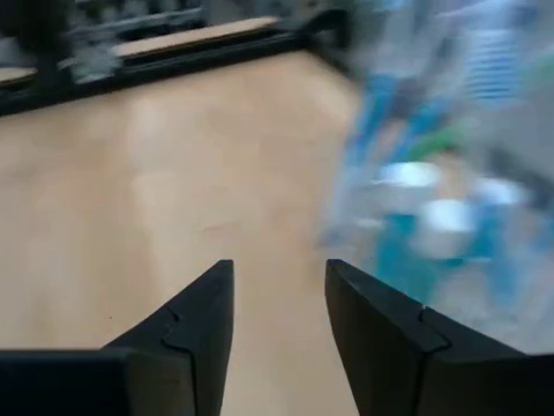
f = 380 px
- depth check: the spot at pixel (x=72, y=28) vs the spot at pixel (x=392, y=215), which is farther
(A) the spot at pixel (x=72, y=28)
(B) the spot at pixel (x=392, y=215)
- (A) the spot at pixel (x=72, y=28)
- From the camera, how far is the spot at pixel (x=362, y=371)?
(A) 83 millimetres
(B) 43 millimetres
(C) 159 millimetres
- (A) 83 millimetres
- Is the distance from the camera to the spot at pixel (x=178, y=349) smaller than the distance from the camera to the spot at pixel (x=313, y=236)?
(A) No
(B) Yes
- (B) Yes
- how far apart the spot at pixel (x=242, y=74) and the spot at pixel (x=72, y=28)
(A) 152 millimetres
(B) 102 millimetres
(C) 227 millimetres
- (C) 227 millimetres
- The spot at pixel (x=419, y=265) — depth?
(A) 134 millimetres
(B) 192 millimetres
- (B) 192 millimetres
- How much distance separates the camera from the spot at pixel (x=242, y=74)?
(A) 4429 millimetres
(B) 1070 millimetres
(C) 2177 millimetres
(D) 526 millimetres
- (D) 526 millimetres
